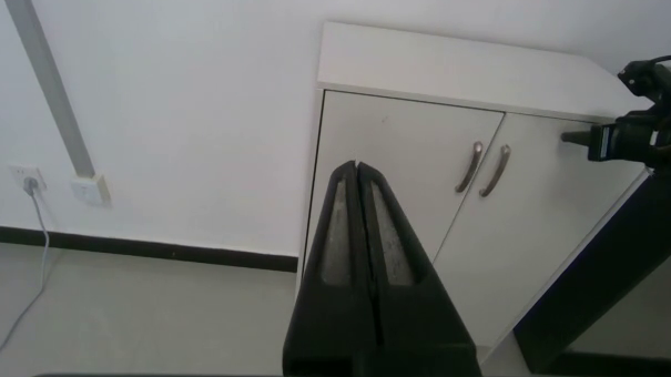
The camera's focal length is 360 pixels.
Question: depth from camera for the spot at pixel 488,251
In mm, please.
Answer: 426

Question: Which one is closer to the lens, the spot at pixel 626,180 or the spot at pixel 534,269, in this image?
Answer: spot at pixel 626,180

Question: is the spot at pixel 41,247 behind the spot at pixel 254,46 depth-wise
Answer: yes

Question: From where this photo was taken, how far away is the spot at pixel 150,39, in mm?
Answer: 444

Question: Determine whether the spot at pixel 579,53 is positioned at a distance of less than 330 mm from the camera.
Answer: no

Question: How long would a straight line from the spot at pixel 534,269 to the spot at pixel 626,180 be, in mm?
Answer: 146

